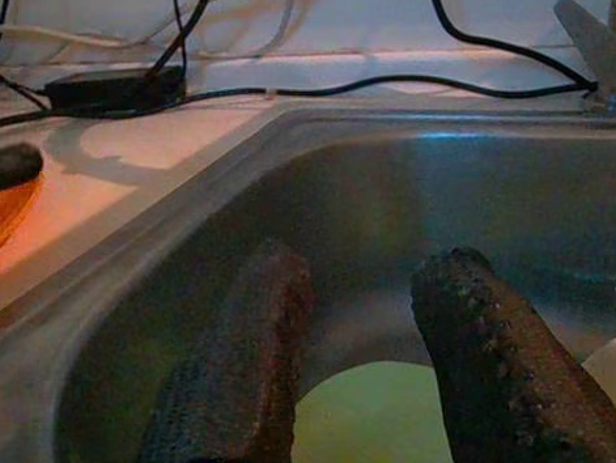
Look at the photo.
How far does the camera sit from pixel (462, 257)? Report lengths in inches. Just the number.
4

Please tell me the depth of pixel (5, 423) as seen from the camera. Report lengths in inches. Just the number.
7

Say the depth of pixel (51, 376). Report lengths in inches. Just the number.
8

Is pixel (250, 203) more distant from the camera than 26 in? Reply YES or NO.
NO

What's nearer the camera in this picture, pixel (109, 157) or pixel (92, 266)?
pixel (92, 266)

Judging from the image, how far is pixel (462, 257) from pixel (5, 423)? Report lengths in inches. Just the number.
6

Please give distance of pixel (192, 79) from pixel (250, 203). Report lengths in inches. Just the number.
10

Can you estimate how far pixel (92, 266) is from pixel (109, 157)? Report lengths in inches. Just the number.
7

